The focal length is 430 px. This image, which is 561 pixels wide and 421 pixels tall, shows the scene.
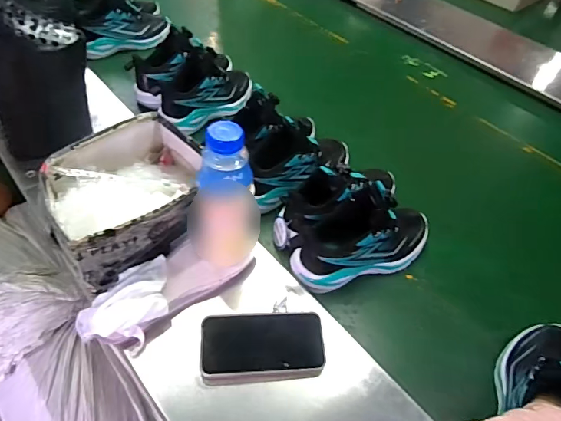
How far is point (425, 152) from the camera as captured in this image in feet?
3.32

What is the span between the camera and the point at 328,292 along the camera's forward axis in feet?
2.01

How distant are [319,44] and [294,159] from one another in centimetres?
54.6

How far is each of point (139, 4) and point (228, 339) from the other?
0.91 m

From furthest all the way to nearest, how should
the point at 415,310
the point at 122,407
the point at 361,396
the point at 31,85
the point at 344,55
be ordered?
the point at 344,55, the point at 122,407, the point at 31,85, the point at 415,310, the point at 361,396

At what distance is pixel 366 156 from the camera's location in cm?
105.9

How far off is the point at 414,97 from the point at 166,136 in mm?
620

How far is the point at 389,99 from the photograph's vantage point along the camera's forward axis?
3.380ft

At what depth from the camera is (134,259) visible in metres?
0.56

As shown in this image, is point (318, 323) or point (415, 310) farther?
point (415, 310)

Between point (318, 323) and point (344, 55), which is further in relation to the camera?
point (344, 55)

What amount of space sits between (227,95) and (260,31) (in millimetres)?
365

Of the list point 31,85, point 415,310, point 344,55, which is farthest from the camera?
point 344,55

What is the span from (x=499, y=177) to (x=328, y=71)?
0.47 meters

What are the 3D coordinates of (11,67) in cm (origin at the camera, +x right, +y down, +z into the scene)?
(-40.5, -21.6, 64.1)

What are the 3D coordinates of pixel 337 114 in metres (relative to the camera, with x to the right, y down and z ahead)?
(0.141, -0.239, 1.066)

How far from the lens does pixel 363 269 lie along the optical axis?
2.031ft

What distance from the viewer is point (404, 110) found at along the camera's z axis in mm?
1015

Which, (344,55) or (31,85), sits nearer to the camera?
(31,85)

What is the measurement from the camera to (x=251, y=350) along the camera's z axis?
523 mm

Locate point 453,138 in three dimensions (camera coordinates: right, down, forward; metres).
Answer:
(0.396, -0.164, 0.976)

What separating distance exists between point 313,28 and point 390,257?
2.380 feet

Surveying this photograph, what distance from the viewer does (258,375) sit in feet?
1.69
